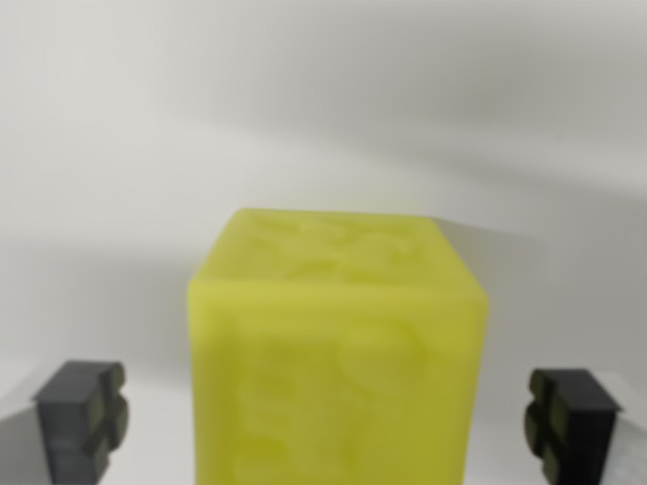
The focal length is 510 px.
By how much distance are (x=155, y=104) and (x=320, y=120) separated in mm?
42

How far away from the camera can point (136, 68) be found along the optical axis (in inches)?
5.00

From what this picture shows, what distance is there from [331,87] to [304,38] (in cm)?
1.3

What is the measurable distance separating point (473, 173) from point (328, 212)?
39mm

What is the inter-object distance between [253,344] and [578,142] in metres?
0.095

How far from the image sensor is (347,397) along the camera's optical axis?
0.318 feet

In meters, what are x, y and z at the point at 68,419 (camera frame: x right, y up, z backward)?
(-0.045, -0.030, -0.088)

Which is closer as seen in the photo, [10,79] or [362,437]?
[362,437]

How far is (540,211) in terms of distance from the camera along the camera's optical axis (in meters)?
0.135

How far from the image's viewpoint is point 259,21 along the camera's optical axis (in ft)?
0.403

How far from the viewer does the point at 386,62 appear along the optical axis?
0.409 feet

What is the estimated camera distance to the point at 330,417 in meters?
0.098

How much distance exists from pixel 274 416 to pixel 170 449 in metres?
0.081

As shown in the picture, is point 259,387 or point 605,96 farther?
point 605,96

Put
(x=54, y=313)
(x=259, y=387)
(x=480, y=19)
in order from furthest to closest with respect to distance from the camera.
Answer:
(x=54, y=313), (x=480, y=19), (x=259, y=387)

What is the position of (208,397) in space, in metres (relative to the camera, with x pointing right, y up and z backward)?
(-0.023, -0.029, -0.097)

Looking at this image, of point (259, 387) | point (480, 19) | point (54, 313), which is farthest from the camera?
point (54, 313)

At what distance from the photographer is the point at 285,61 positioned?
0.125 m

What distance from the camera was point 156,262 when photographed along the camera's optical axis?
0.143 m

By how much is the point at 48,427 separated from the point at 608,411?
96 mm

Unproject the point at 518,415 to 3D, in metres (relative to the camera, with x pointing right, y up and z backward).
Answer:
(0.055, -0.050, -0.151)

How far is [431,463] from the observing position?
0.102 metres

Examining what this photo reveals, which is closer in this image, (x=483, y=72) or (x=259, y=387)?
(x=259, y=387)
